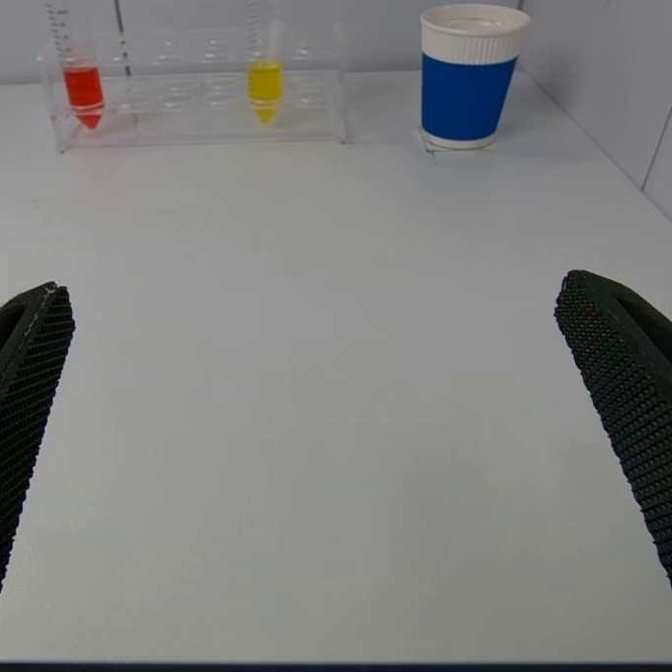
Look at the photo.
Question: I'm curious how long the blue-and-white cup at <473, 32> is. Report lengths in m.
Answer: It comes to about 0.108 metres.

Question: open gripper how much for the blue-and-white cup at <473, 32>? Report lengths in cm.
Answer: About 6.4 centimetres, judging by the image.

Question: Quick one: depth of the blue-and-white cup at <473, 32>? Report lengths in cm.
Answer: Approximately 44.3 centimetres.

